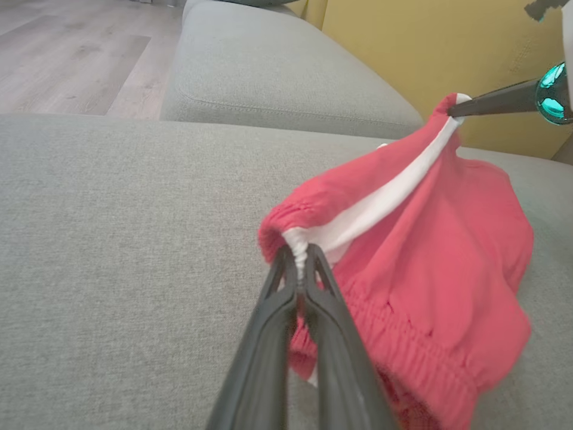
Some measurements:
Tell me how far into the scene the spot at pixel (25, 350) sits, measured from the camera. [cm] 13.7
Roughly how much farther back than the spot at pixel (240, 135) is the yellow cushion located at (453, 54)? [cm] 28.5
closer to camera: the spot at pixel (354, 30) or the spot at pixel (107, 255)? spot at pixel (107, 255)
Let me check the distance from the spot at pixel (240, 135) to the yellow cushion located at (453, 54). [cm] 57.4
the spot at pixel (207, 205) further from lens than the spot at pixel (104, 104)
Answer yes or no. no
